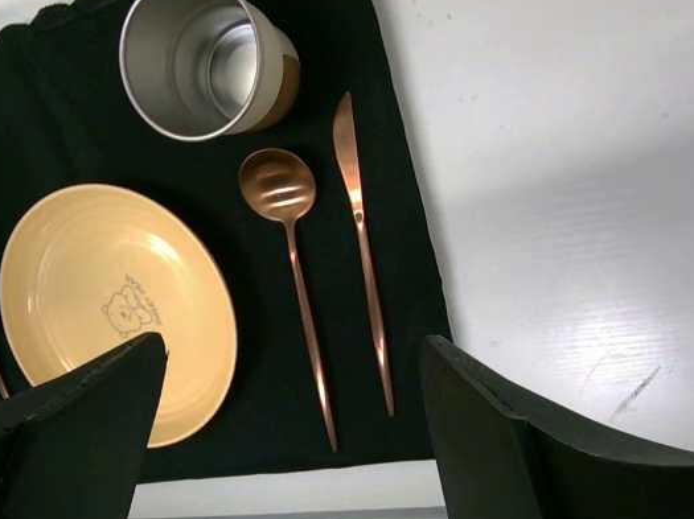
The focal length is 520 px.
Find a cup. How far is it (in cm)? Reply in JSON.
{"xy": [209, 71], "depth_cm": 32.3}
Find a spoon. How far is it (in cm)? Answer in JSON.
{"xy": [276, 181], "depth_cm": 32.5}
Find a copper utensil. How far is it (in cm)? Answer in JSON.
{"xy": [344, 119], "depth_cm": 31.7}
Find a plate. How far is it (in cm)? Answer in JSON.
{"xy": [103, 270], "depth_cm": 39.0}
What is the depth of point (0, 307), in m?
0.433
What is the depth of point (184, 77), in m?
0.305
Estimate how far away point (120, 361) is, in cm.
11.9
